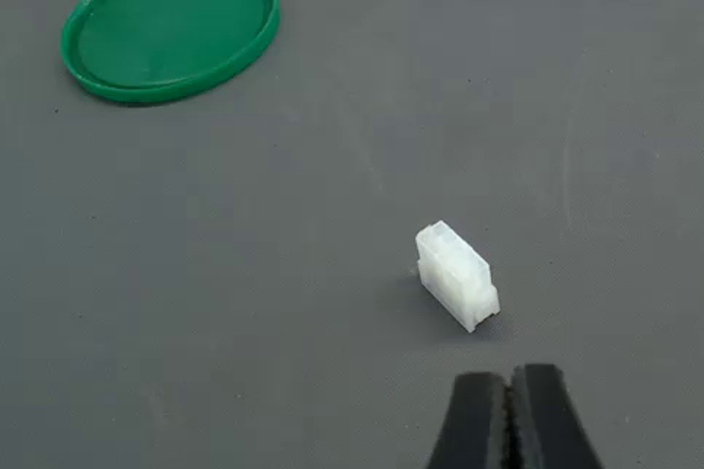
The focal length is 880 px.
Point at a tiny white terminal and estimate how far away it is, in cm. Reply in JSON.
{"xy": [455, 274], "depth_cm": 25.1}
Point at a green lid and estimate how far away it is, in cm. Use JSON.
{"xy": [171, 24], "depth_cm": 35.6}
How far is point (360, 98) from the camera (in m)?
0.32
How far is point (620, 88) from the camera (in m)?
0.31
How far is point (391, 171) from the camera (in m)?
0.30
